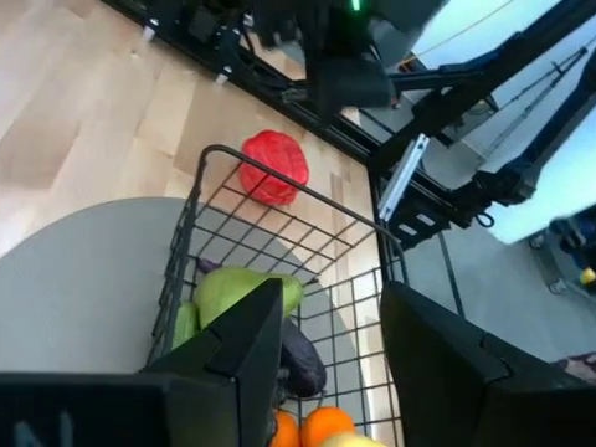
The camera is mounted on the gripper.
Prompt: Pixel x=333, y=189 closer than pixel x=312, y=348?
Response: No.

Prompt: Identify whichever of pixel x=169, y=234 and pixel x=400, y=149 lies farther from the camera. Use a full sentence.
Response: Comparing pixel x=400, y=149 and pixel x=169, y=234, the more distant object is pixel x=400, y=149.

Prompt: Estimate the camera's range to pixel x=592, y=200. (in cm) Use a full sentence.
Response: Pixel x=592, y=200 sits 334.9 cm from the camera.

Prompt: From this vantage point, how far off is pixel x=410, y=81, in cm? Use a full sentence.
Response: In camera coordinates, pixel x=410, y=81 has a depth of 61.0 cm.

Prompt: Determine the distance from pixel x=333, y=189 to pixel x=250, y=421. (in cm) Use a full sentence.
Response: Going straight from pixel x=333, y=189 to pixel x=250, y=421 covers 57.3 cm.

